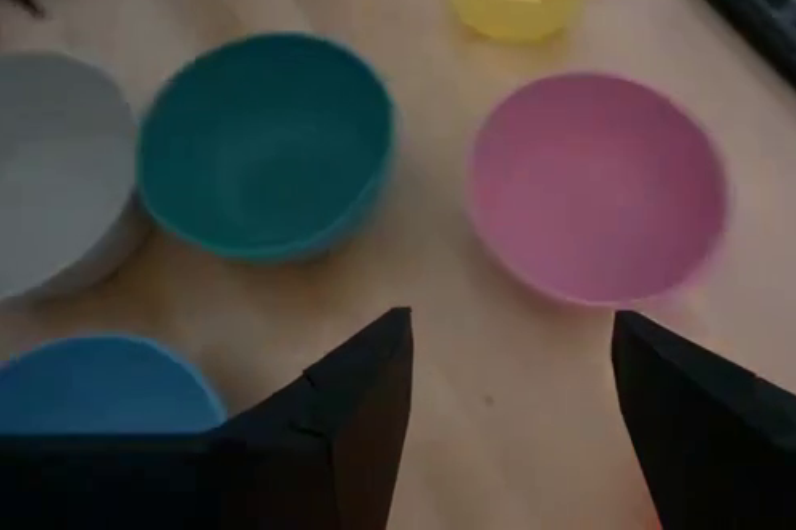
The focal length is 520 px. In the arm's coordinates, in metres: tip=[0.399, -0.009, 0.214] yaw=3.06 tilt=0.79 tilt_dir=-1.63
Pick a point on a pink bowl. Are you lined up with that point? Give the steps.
Pink bowl: pixel (596, 186)
Spot straight below the gripper: (482, 427)
Gap right in the image ≈ 0.082 m
Gap up in the image ≈ 0.157 m
Image right, in the arm's axes = (cos(yaw), sin(yaw)) = (cos(3.06), sin(3.06)) = (-0.997, 0.082)
Image up, in the arm's axes = (-sin(yaw), cos(yaw)) = (-0.082, -0.997)
Move = gap right · image right + gap up · image up = 0.082 · (-0.997, 0.082) + 0.157 · (-0.082, -0.997) = (-0.095, -0.150) m
New position = tip + move = (0.399, -0.009) + (-0.095, -0.150) = (0.304, -0.159) m
Distance to move = √((-0.095)² + (-0.150)²) = 0.178 m
Lined up (within 0.02 m)? 0.178 ≥ 0.02, so no
